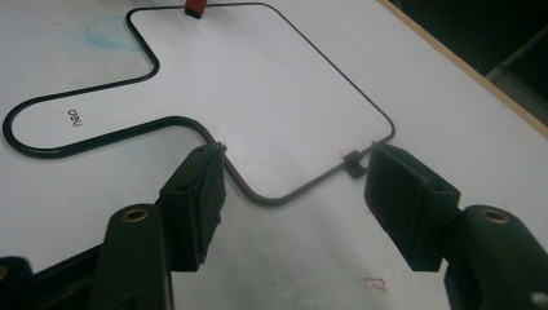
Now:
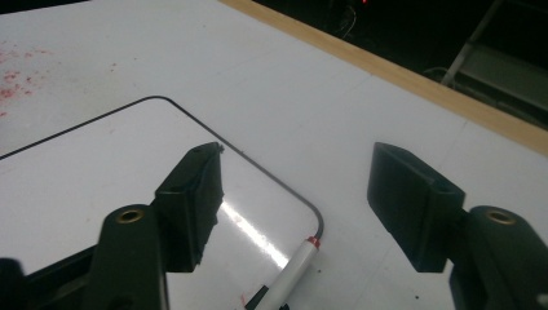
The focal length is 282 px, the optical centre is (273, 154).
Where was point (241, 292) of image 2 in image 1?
[338, 151]
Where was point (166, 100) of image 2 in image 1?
[272, 9]
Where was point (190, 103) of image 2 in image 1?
[292, 20]
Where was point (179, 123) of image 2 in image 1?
[286, 30]
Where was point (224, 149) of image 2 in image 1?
[322, 60]
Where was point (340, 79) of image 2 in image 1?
[409, 43]
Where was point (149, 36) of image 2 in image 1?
out of view
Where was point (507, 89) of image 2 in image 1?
hidden
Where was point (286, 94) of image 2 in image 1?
[366, 39]
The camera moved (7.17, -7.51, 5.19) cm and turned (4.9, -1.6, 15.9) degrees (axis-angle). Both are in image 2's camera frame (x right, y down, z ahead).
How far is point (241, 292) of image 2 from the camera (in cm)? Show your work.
Same point in image 1: (338, 151)
Lens distortion: small
Without the rotation = (338, 151) rotated by (-4.9, 1.6, -15.9) degrees = (346, 156)
Shift in y = 156 - 292 = -136 px
Pixels from centre = 156 - 154 = 2 px
Depth = (focal length × move down - pixels from centre × move ahead) / shift = (282 × (-7.51) - 2 × 5.19) / (-136) = (-2117.82 - 10.38) / (-136) = -2128.2 / (-136) = 15.6 cm
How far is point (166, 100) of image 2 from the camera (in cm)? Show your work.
Same point in image 1: (272, 9)
Lens distortion: small
Without the rotation = (272, 9) rotated by (-4.9, 1.6, -15.9) degrees = (245, 43)
Shift in x = 245 - 166 = 79 px
Pixels from centre = 245 - 273 = -28 px
Depth = (focal length × move right - pixels from centre × move ahead) / shift = (282 × 7.17 - (-28) × 5.19) / 79 = (2021.94 - (-145.32)) / 79 = 2167.26 / 79 = 27.4 cm
